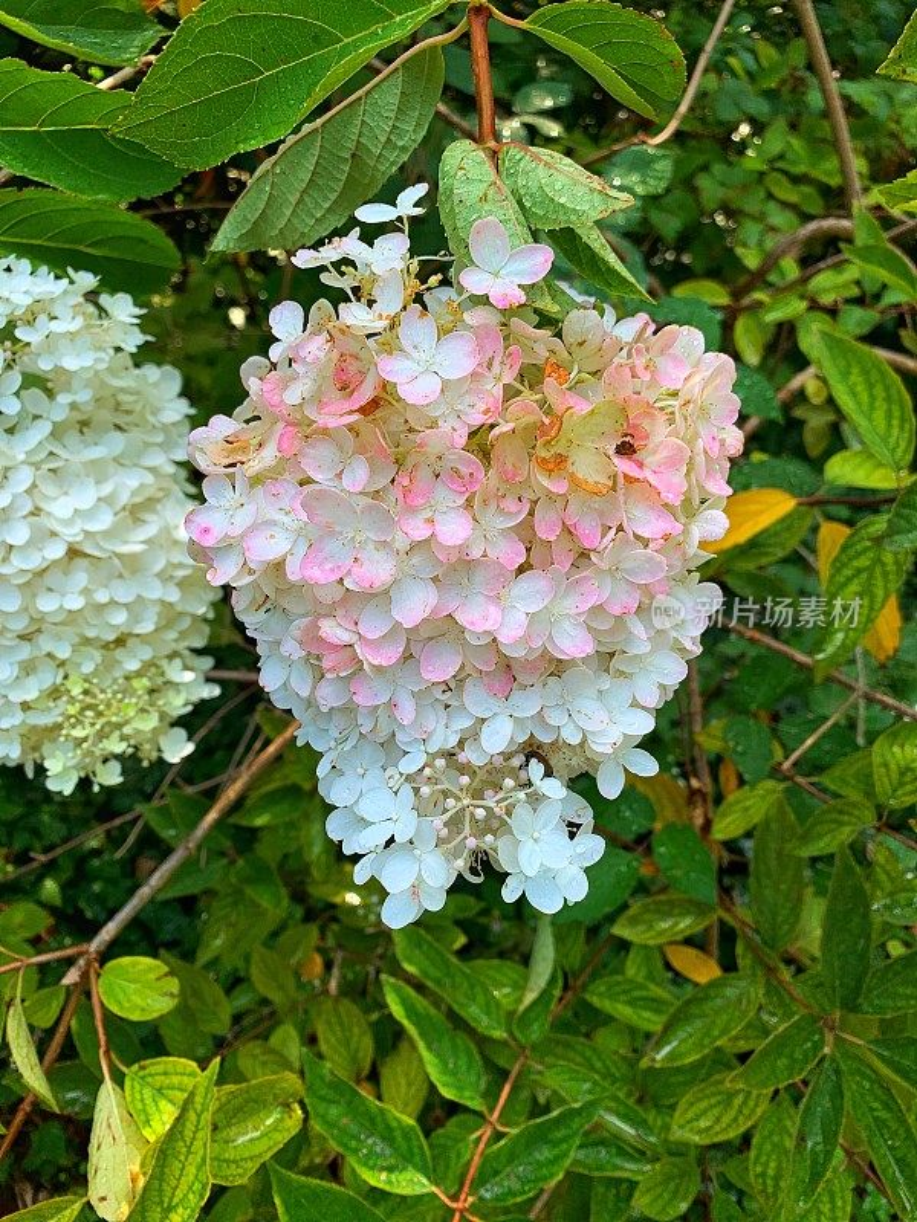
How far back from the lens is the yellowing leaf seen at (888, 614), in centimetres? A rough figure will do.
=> around 59cm
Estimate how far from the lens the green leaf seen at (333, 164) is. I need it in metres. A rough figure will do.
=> around 0.42m
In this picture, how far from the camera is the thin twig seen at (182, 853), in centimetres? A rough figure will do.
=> around 56cm
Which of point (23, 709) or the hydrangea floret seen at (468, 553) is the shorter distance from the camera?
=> the hydrangea floret seen at (468, 553)
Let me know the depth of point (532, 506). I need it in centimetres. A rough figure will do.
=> around 38cm
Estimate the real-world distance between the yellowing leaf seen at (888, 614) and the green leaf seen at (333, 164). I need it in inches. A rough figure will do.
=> around 12in
